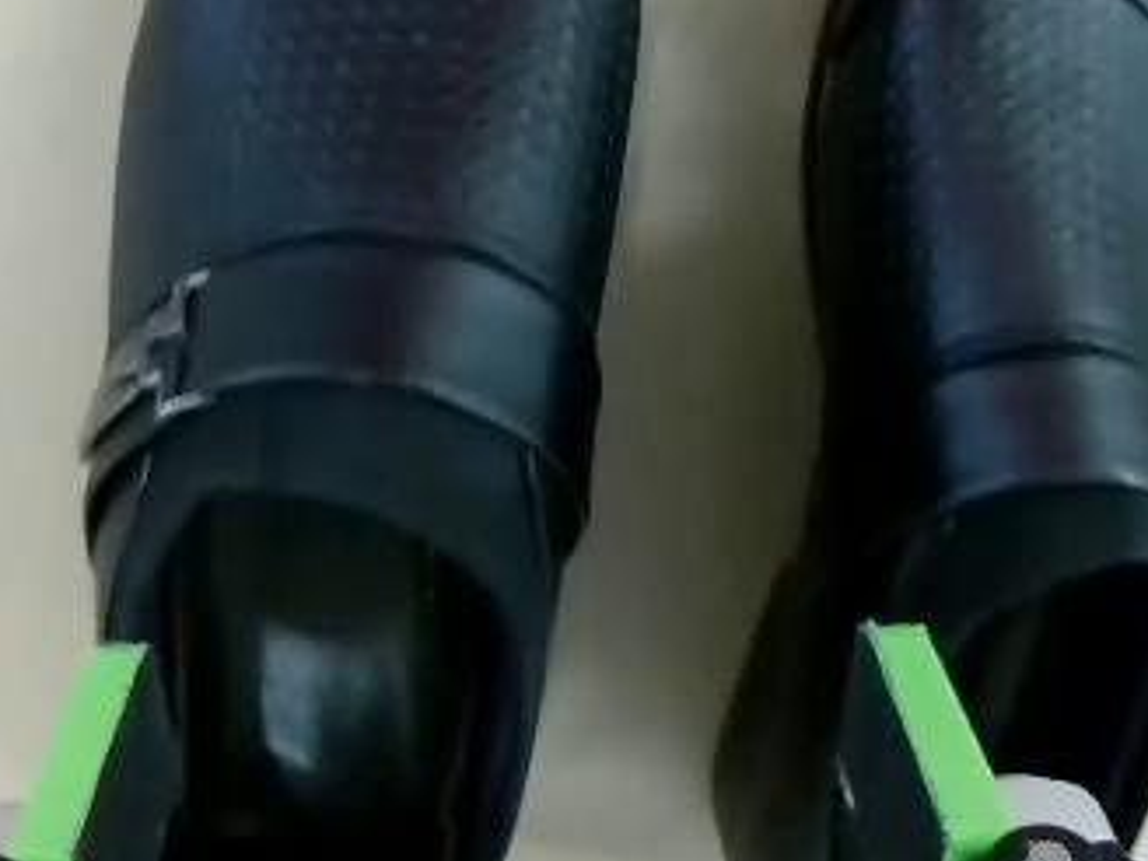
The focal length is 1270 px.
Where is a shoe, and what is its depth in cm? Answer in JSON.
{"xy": [386, 57], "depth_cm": 19.3}
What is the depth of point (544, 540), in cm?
17.9
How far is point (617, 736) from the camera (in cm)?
28.0
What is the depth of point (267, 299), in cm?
17.8
